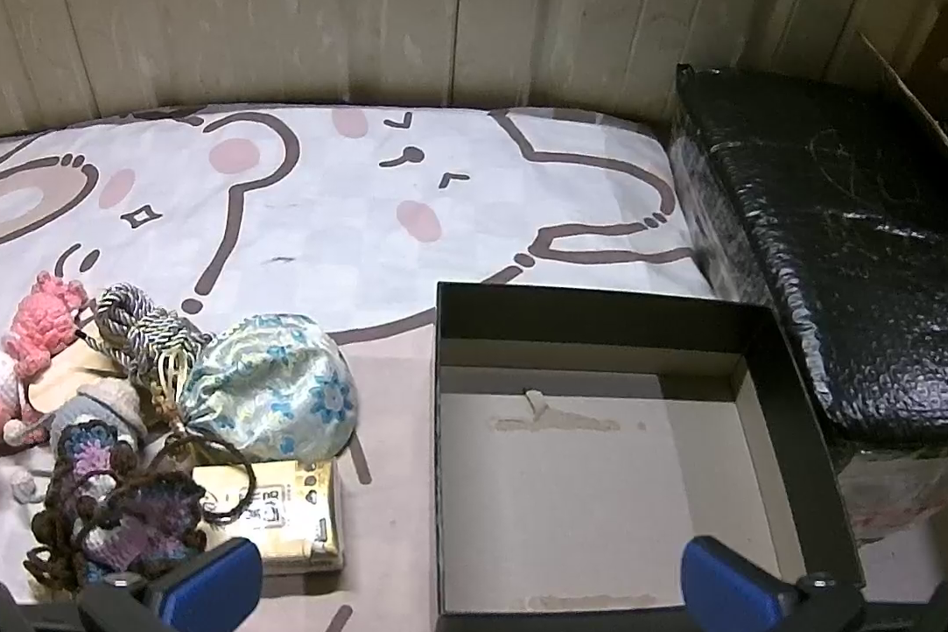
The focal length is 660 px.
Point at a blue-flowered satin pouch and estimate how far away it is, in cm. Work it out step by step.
Pixel: (270, 388)
Endpoints: (201, 350), (355, 426)
Apparent size = sqrt((355 - 201)^2 + (426 - 350)^2) = 172 px
True size: about 9.4 cm
Distance = focal length * true size / apparent size = 660 * 9.4 / 172 = 36.1 cm
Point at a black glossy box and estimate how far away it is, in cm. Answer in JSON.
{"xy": [606, 428], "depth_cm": 37.7}
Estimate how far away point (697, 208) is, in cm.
46.9
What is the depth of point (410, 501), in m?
0.34
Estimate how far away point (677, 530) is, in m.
0.34
